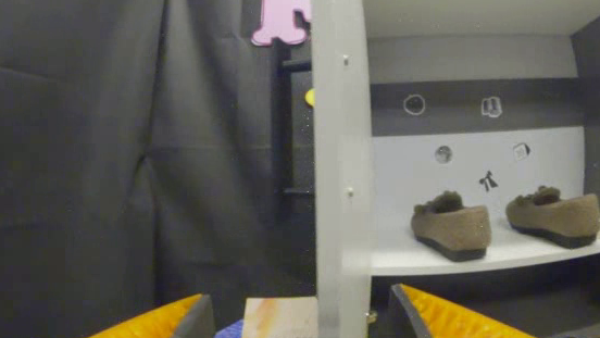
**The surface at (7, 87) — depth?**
57.3 centimeters

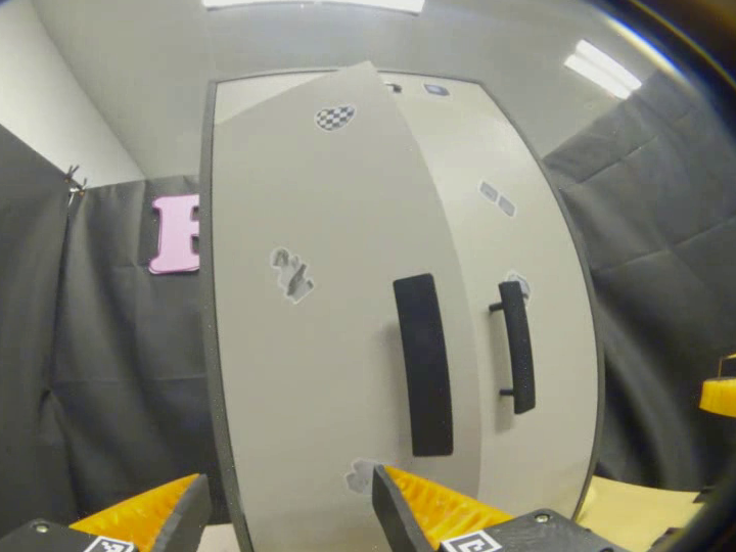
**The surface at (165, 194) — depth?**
105.4 centimeters

